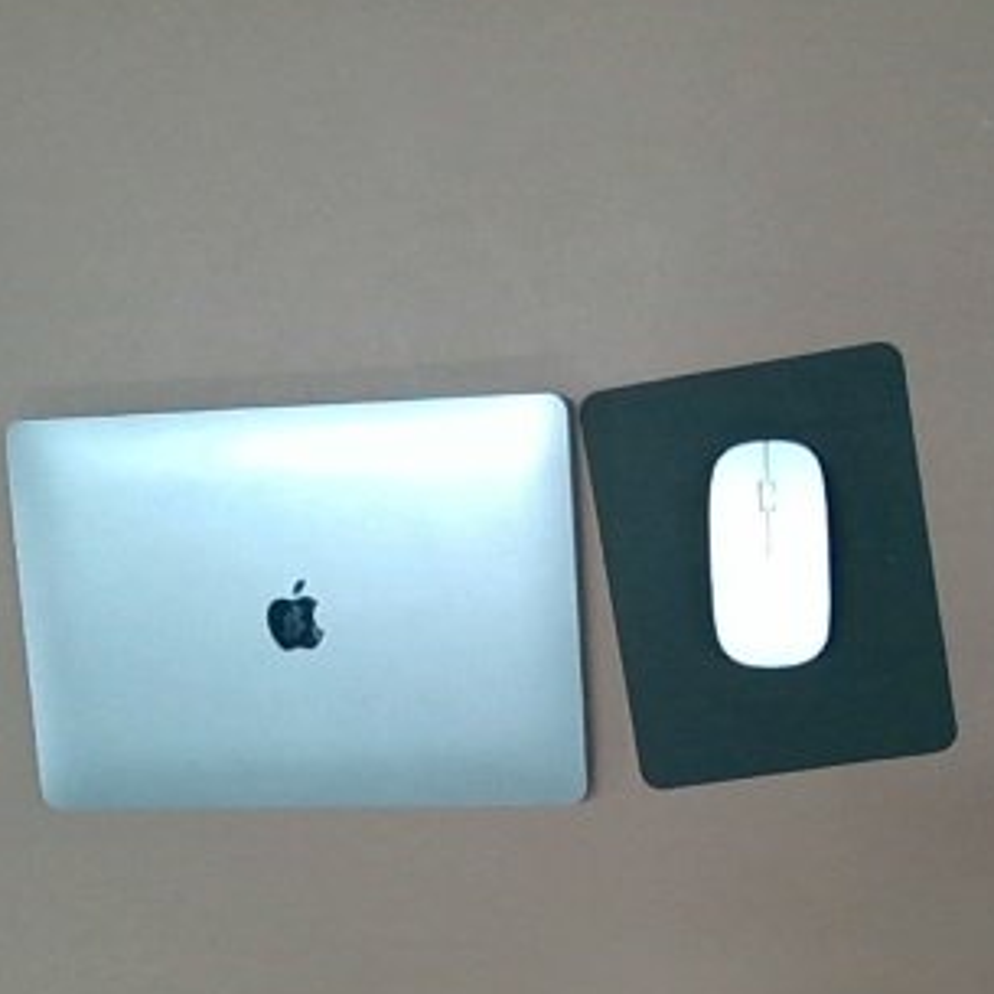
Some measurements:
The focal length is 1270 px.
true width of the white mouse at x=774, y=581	0.057 m.
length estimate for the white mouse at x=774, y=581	0.111 m.
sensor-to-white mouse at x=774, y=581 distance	0.621 m.
